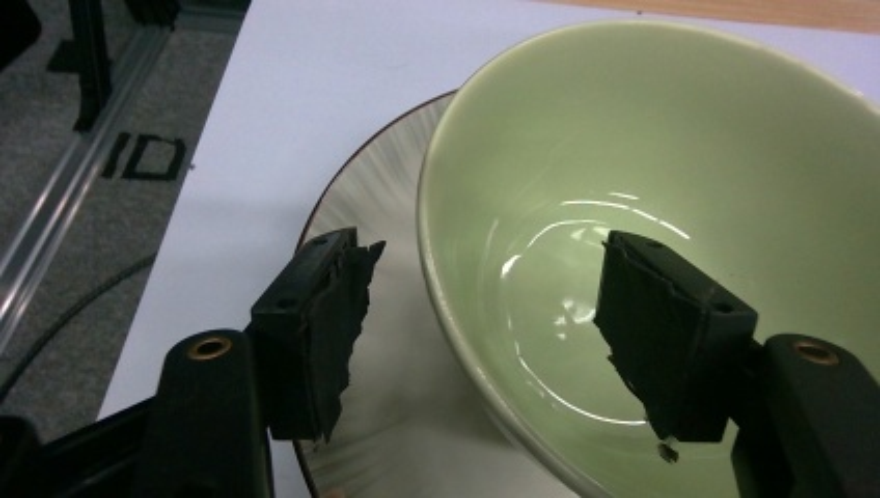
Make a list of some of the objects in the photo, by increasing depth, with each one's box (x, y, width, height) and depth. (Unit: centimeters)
1. white plate: [303, 95, 272, 403]; 12.8 cm
2. green ceramic bowl: [417, 23, 463, 475]; 13.0 cm

